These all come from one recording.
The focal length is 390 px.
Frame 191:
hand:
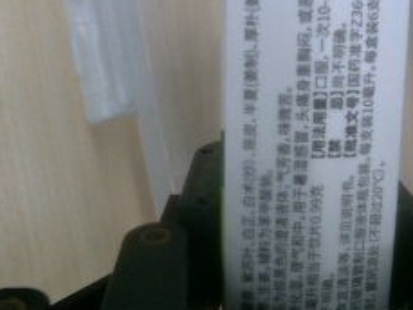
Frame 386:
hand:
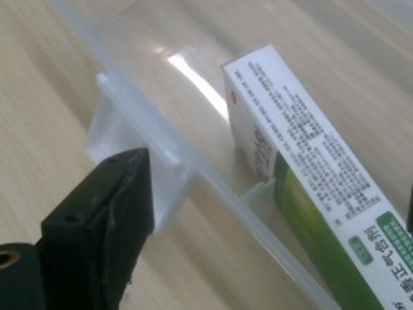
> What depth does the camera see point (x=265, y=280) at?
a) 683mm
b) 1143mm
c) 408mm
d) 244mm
d)
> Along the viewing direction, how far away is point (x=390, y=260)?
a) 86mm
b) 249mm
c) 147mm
c)
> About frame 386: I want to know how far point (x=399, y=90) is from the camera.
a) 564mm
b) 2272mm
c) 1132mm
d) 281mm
d)
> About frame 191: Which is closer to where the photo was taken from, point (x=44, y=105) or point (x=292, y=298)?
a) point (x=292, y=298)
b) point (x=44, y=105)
a)
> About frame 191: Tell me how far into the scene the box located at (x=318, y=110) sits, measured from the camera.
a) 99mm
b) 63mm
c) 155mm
b)
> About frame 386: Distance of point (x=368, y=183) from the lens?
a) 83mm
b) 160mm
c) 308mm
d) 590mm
b)
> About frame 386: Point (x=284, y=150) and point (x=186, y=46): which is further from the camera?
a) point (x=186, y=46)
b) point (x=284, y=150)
a)
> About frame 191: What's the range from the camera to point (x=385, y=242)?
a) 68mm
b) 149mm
a)
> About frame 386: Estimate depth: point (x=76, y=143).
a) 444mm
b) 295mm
b)
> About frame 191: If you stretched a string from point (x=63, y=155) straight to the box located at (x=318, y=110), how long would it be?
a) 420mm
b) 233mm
b)
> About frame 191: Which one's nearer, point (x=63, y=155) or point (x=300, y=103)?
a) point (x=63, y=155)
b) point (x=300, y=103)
b)
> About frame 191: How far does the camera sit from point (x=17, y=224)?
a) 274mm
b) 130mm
a)
